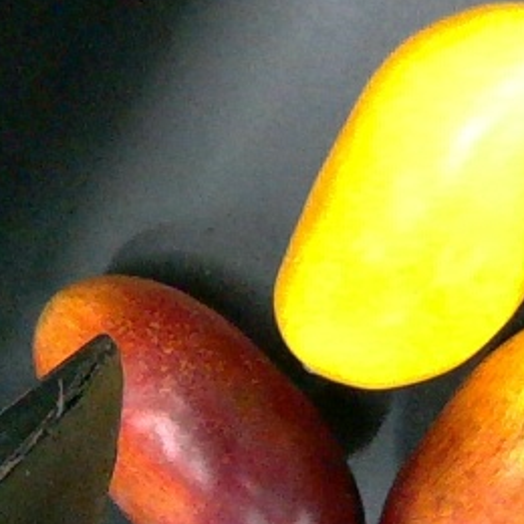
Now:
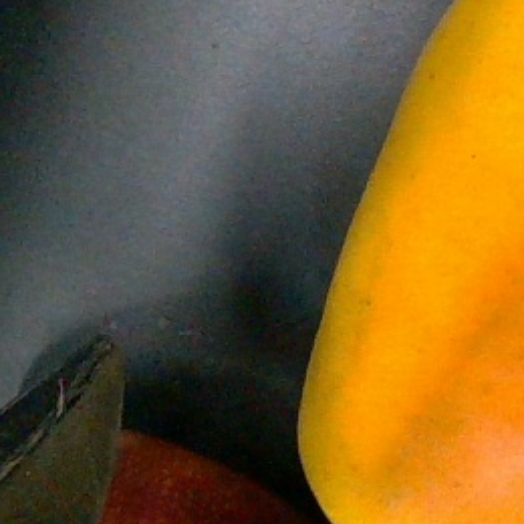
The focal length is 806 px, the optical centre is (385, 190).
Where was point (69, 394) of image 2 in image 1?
on the gripper
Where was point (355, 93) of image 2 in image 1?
[343, 103]
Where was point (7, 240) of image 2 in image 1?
[124, 165]
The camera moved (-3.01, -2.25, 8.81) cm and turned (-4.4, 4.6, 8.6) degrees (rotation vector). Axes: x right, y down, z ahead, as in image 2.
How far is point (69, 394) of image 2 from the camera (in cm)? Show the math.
In image 1: it moves with the camera, so can't triangulate
Estimated depth: about 8.6 cm
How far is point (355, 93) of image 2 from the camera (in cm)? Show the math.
In image 1: (343, 103)
Lens distortion: small
With the camera's turn undone = (343, 103) rotated by (4.4, -4.6, -8.6) degrees = (260, 51)
Shift in x = 260 - 355 = -95 px
Pixels from centre = 260 - 385 = -125 px
Depth = (focal length * move right - pixels from centre * move ahead) / shift = (806 * (-3.01) - (-125) * 8.81) / (-95) = (-2426.06 - (-1101.25)) / (-95) = -1324.81 / (-95) = 13.9 cm
